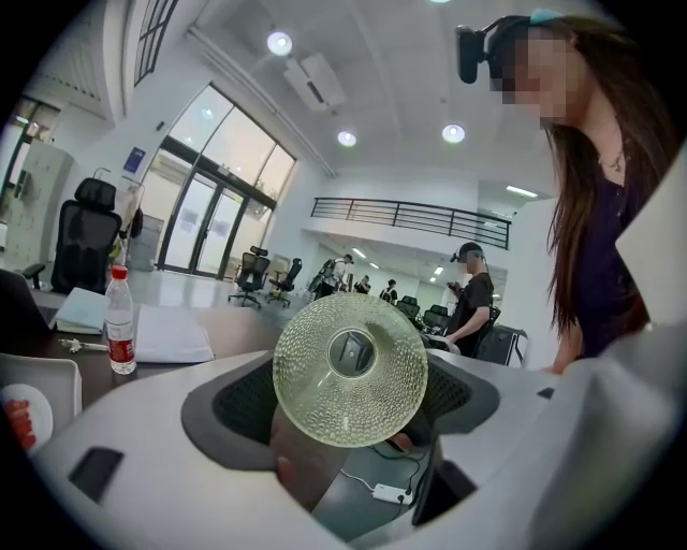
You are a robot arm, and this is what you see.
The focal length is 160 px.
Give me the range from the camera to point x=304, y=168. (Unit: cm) Approximately 467.2 cm
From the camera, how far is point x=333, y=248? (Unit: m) Approximately 6.123 m
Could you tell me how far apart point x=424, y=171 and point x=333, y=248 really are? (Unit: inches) Approximately 159.9 in
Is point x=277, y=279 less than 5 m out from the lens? Yes
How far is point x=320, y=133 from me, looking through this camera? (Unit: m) Approximately 4.233 m
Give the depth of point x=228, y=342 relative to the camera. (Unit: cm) Approximately 46.2 cm
